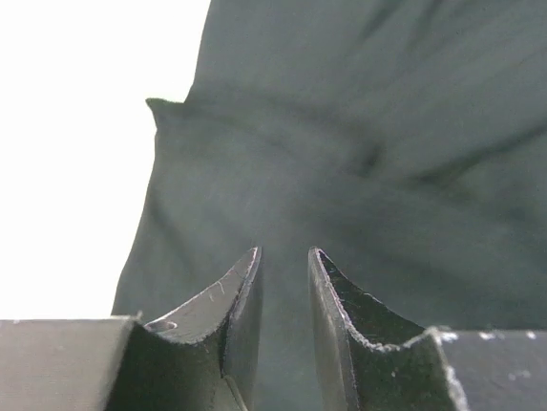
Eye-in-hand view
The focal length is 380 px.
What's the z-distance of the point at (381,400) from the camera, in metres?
0.052 metres, roughly.
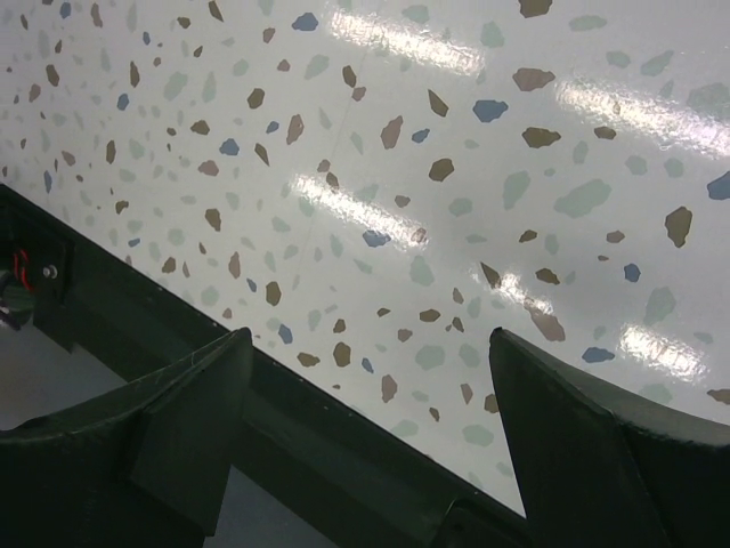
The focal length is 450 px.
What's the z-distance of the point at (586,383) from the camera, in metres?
0.098 metres, roughly.
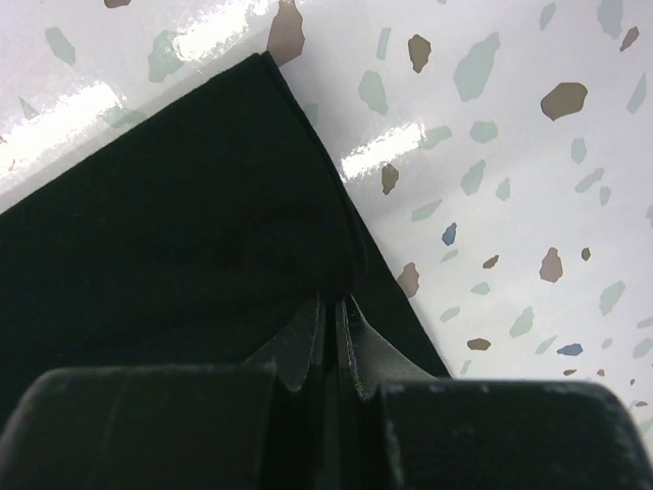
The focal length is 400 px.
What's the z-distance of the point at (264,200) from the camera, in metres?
0.158 metres, roughly.
